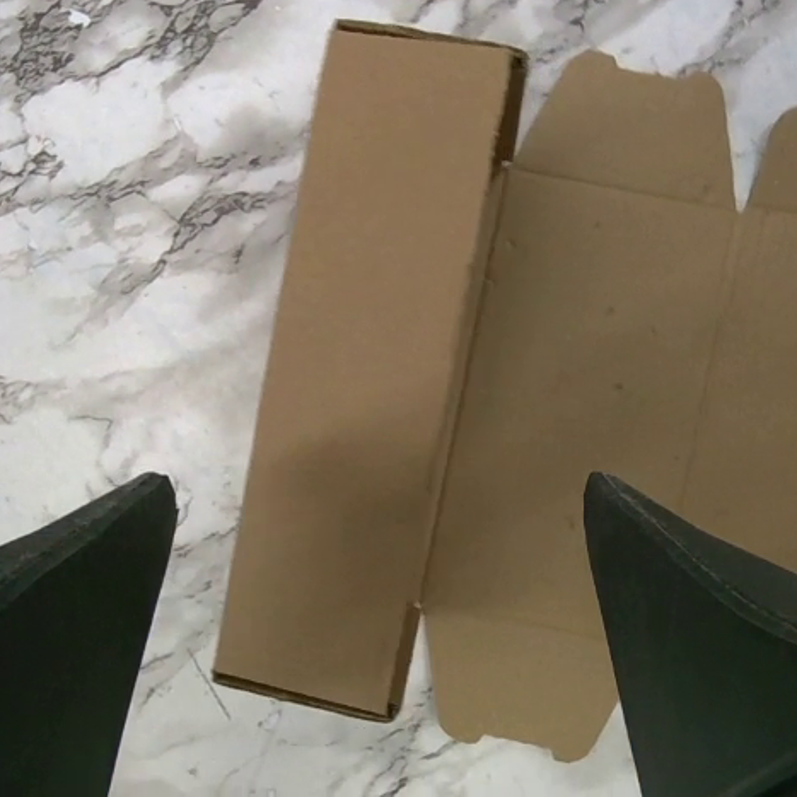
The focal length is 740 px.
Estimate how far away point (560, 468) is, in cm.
28.4
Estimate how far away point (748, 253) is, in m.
0.28
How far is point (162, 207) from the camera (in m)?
0.29
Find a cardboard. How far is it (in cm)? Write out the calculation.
Location: (553, 323)
Opposite edges: (487, 734), (616, 64)
Apparent span = sqrt((616 - 487)^2 + (734 - 64)^2) = 682 px
Actual span: about 26.4 cm
Depth = focal length * actual span / apparent span = 740 * 26.4 / 682 = 28.6 cm
